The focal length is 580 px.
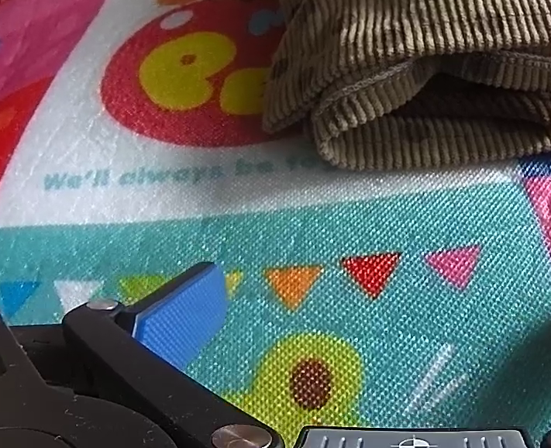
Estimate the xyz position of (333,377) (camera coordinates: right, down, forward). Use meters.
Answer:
(0.013, 0.039, 0.146)

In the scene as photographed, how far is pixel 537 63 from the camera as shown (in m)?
0.17

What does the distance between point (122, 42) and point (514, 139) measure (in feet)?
0.63

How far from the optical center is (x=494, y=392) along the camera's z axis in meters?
0.13

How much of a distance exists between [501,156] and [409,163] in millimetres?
30

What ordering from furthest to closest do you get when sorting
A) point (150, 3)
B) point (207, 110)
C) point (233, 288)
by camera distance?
point (150, 3) → point (207, 110) → point (233, 288)

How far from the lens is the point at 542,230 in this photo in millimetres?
161

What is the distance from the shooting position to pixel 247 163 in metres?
0.20

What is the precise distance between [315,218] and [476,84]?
0.228ft

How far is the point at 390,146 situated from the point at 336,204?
2.7 cm

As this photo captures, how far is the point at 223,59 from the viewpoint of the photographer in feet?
0.80

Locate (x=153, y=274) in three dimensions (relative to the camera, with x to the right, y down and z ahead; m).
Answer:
(-0.037, 0.016, 0.176)

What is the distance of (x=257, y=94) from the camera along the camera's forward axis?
22.4 centimetres

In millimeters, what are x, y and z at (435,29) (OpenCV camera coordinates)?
(49, -60, 170)

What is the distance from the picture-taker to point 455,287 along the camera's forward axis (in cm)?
15.5

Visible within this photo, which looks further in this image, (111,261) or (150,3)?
(150,3)

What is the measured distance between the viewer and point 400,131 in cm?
18.9

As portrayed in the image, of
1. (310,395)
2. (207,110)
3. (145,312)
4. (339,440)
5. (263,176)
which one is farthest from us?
(207,110)

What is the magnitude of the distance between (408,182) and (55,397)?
5.29 inches

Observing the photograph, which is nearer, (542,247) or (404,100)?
(542,247)

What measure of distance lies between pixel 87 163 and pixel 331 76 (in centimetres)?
10.0

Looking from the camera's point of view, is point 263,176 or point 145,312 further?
point 263,176

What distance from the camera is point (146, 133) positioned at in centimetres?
22.0
